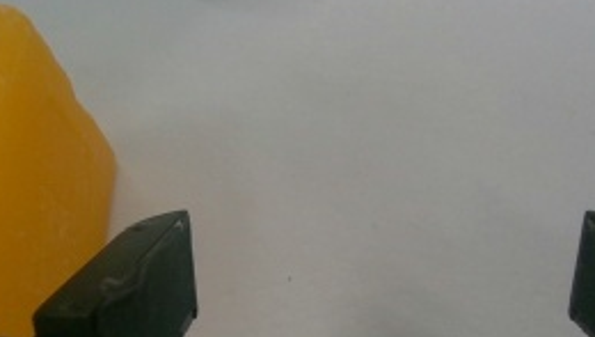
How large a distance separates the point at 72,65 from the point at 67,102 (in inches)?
2.99

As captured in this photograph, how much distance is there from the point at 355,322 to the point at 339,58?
0.11 meters

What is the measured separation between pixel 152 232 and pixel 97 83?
0.14m

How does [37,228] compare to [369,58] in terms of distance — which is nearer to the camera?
[37,228]

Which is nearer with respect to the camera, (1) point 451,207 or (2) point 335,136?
(1) point 451,207

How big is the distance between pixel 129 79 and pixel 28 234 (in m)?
0.10

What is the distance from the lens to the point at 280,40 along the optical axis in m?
0.21

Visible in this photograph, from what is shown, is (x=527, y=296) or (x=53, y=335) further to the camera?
(x=527, y=296)

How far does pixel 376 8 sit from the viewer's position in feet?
0.72

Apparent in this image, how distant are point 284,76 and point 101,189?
0.264 feet

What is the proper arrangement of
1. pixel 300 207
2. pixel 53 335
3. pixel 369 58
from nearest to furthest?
pixel 53 335 → pixel 300 207 → pixel 369 58

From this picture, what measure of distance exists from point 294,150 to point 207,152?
3.1 cm

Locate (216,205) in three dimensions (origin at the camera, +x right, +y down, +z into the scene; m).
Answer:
(-0.027, 0.013, 0.170)

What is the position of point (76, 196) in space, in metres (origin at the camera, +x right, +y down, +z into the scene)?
(-0.062, 0.008, 0.145)

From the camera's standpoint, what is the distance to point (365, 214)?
16.4 centimetres

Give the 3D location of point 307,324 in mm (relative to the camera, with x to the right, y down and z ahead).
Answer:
(3, 46, 145)

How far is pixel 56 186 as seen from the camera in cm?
13.4

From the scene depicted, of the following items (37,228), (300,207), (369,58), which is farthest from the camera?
(369,58)

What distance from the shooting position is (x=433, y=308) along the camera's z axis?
14.4cm

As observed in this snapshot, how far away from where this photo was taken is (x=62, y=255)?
5.23 inches

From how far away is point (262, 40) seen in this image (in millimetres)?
213

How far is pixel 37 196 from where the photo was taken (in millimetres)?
124

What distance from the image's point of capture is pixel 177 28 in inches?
8.69
